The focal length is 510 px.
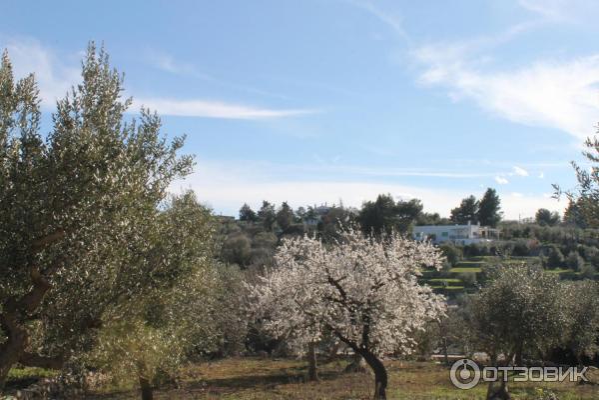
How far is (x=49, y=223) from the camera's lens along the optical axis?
7.33m

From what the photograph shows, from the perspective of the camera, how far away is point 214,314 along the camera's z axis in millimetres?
28938

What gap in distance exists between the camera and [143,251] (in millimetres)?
8562

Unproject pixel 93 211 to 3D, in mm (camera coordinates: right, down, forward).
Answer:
(-2988, 166, 7406)

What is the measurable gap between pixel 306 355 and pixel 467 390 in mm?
11439

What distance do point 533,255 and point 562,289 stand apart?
4595 cm

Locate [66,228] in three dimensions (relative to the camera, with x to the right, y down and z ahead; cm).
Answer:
(-333, 41, 730)

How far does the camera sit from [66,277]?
768cm

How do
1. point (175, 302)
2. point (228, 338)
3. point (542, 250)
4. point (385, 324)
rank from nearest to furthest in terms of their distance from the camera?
point (175, 302) → point (385, 324) → point (228, 338) → point (542, 250)

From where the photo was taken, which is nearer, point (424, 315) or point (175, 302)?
point (175, 302)

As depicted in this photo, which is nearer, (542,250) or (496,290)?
(496,290)

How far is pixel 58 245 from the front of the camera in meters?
7.61

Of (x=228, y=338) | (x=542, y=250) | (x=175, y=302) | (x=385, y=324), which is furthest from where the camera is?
(x=542, y=250)

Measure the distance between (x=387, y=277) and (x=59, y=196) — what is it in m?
11.6

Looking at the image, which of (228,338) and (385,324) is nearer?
(385,324)

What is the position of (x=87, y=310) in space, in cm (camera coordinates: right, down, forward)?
(-330, 171, 794)

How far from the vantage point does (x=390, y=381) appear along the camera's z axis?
24406mm

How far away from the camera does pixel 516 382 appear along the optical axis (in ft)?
77.3

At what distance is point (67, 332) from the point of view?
8.03 meters

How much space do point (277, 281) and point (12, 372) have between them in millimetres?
11921

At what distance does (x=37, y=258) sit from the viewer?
7508 mm

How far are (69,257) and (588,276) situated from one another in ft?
163

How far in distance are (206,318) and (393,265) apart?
11.0 m
